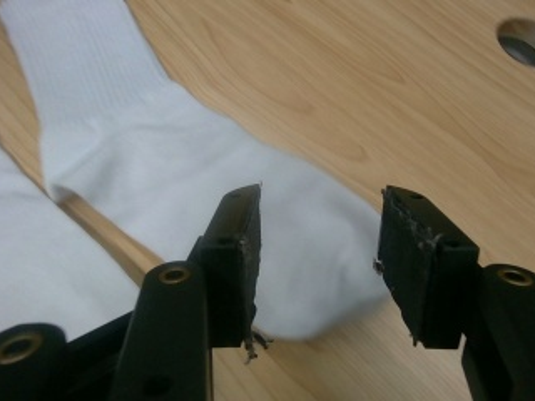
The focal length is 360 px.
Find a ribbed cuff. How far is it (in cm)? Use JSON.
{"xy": [89, 62], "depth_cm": 21.4}
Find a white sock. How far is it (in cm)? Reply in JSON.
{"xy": [24, 271], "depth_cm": 16.1}
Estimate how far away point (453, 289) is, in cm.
7.2
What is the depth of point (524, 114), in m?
0.233
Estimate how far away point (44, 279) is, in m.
0.160
